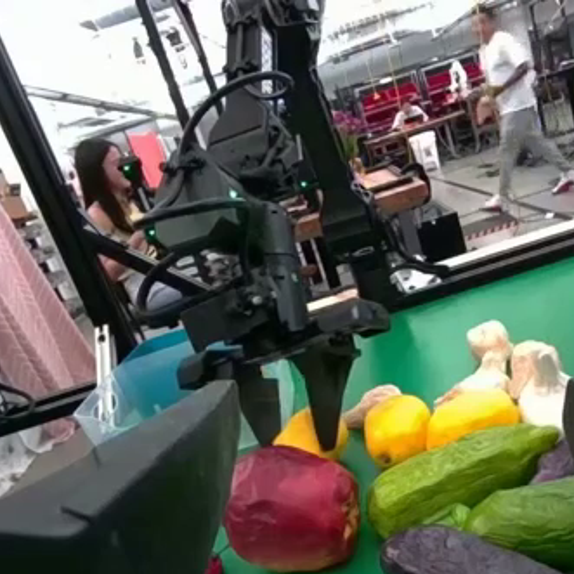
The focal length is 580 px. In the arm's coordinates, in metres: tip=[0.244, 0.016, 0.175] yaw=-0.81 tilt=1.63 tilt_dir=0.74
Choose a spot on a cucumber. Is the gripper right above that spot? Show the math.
Cucumber: at (482, 465)
Going straight down, the gripper lands: below the image
Offset right in the image ≈ 0.023 m
Offset up in the image ≈ 0.202 m
Image right, in the arm's axes = (cos(yaw), sin(yaw)) = (cos(-0.81), sin(-0.81)) = (0.689, -0.724)
Image up, in the arm's axes = (-sin(yaw), cos(yaw)) = (0.724, 0.689)
Move = offset right × image right + offset up × image up = 0.023 × (0.689, -0.724) + 0.202 × (0.724, 0.689) = (0.162, 0.123) m
Target = tip + move = (0.244, 0.016) + (0.162, 0.123) = (0.406, 0.139) m
Distance to move = √(0.162² + 0.123²) = 0.203 m
Lined up (within 0.02 m)? 0.203 ≥ 0.02, so no
